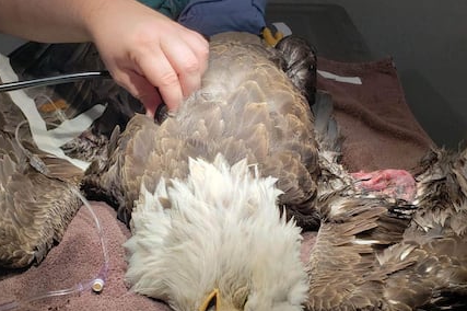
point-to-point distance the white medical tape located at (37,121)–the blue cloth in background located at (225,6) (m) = 0.37
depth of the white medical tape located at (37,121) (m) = 1.23
